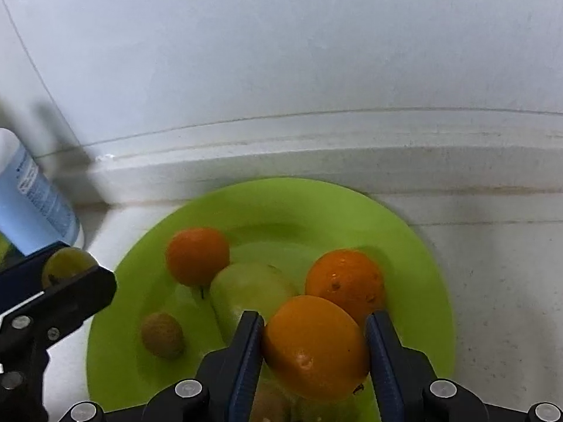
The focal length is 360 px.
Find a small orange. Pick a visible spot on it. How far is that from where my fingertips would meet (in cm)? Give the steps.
Where the fingertips would meet: at (316, 322), depth ≈ 12.9 cm
Small orange: at (197, 252), depth ≈ 20.7 cm
Forward = object depth - fingertip depth = 20.7 - 12.9 = 7.8 cm
Right of the fingertips ≈ -7.0 cm
Down from the fingertips ≈ -1.9 cm
Total distance = √(forward² + right² + down²) = √(7.8² + (-7.0)² + (-1.9)²) = 10.7 cm
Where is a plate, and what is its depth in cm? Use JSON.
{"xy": [285, 223], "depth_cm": 24.4}
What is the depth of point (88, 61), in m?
0.203
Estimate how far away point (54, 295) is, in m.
0.106
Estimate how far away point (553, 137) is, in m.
0.212
